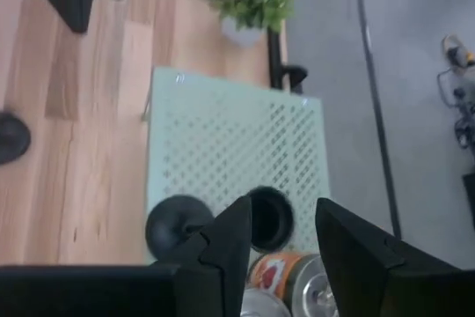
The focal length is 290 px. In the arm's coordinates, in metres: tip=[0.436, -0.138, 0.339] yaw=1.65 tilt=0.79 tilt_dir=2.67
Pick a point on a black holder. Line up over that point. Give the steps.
Black holder: pixel (179, 224)
Where the gripper would land: (176, 231)
Offset right in the picture ≈ 0.003 m
Offset up in the picture ≈ 0.007 m
Picture right, in the arm's axes = (cos(yaw), sin(yaw)) = (cos(1.65), sin(1.65)) = (-0.079, 0.997)
Picture up, in the arm's axes = (-sin(yaw), cos(yaw)) = (-0.997, -0.079)
Move = offset right * picture right + offset up * picture up = 0.003 * (-0.079, 0.997) + 0.007 * (-0.997, -0.079) = (-0.007, 0.002) m
Goal = tip + move = (0.436, -0.138) + (-0.007, 0.002) = (0.429, -0.136) m
Length of the move = sqrt((-0.007)^2 + 0.002^2) = 0.007 m
Lined up to begin with (within 0.02 m)? 0.007 < 0.02, so yes
